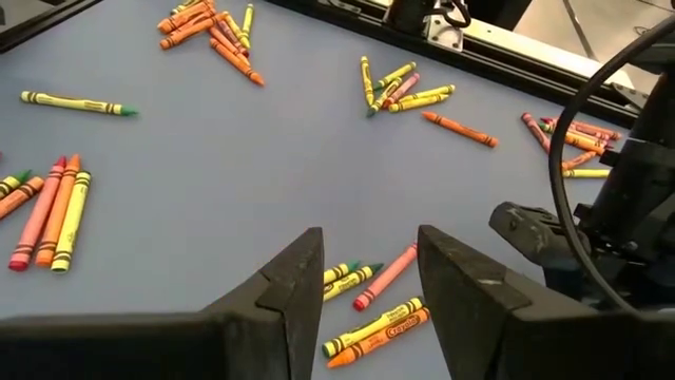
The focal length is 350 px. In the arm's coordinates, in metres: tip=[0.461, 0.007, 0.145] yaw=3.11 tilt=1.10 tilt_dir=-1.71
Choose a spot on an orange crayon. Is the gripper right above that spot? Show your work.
Orange crayon: pixel (55, 222)
Going straight down, the gripper lands at: (303, 368)
Offset right in the picture: about -0.176 m
Offset up in the picture: about 0.076 m
Picture right, in the arm's axes = (cos(yaw), sin(yaw)) = (cos(3.11), sin(3.11)) = (-1.000, 0.032)
Picture up, in the arm's axes = (-sin(yaw), cos(yaw)) = (-0.032, -1.000)
Move = offset right * picture right + offset up * picture up = -0.176 * (-1.000, 0.032) + 0.076 * (-0.032, -1.000) = (0.174, -0.082) m
Target = tip + move = (0.461, 0.007) + (0.174, -0.082) = (0.635, -0.075) m
Length of the move = sqrt(0.174^2 + (-0.082)^2) = 0.192 m
Lined up (within 0.02 m)? 0.192 >= 0.02, so no
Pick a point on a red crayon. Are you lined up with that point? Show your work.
Red crayon: pixel (366, 297)
Going straight down, the gripper lands at: (303, 368)
Offset right in the picture: about 0.041 m
Offset up in the picture: about 0.047 m
Picture right, in the arm's axes = (cos(yaw), sin(yaw)) = (cos(3.11), sin(3.11)) = (-1.000, 0.032)
Picture up, in the arm's axes = (-sin(yaw), cos(yaw)) = (-0.032, -1.000)
Move = offset right * picture right + offset up * picture up = 0.041 * (-1.000, 0.032) + 0.047 * (-0.032, -1.000) = (-0.043, -0.046) m
Target = tip + move = (0.461, 0.007) + (-0.043, -0.046) = (0.418, -0.039) m
Length of the move = sqrt((-0.043)^2 + (-0.046)^2) = 0.063 m
Lined up (within 0.02 m)? 0.063 >= 0.02, so no
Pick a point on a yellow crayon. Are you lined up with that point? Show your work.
Yellow crayon: pixel (397, 74)
Going straight down, the gripper lands at: (303, 368)
Offset right in the picture: about 0.089 m
Offset up in the picture: about 0.331 m
Picture right, in the arm's axes = (cos(yaw), sin(yaw)) = (cos(3.11), sin(3.11)) = (-1.000, 0.032)
Picture up, in the arm's axes = (-sin(yaw), cos(yaw)) = (-0.032, -1.000)
Move = offset right * picture right + offset up * picture up = 0.089 * (-1.000, 0.032) + 0.331 * (-0.032, -1.000) = (-0.100, -0.328) m
Target = tip + move = (0.461, 0.007) + (-0.100, -0.328) = (0.361, -0.321) m
Length of the move = sqrt((-0.100)^2 + (-0.328)^2) = 0.343 m
Lined up (within 0.02 m)? 0.343 >= 0.02, so no
